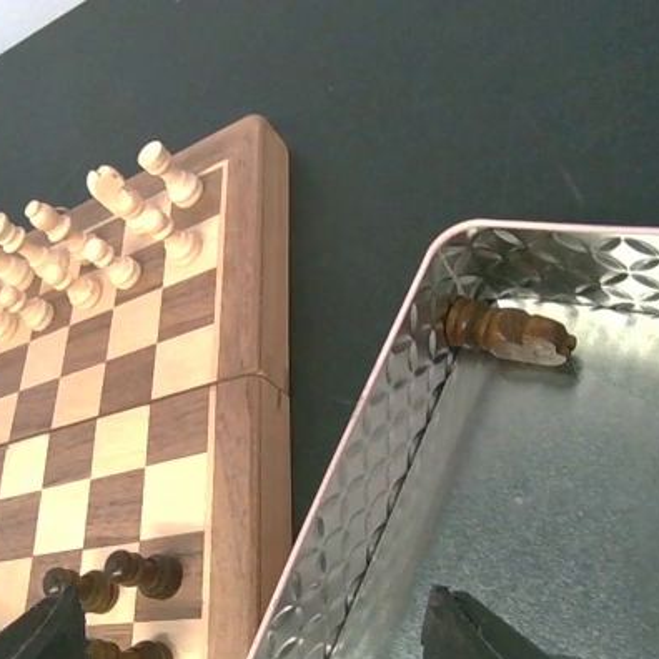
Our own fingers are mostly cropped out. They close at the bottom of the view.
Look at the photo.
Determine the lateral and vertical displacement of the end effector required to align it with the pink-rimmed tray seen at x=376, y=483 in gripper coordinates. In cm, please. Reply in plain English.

The sideways and vertical offset from the gripper's axis to the pink-rimmed tray seen at x=376, y=483 is 4.0 cm to the right and 4.3 cm down.

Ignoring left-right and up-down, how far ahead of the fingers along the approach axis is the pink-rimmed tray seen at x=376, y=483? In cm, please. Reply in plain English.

Along the gripper's pointing direction, the pink-rimmed tray seen at x=376, y=483 lies ahead of the fingertips by 10.6 cm.

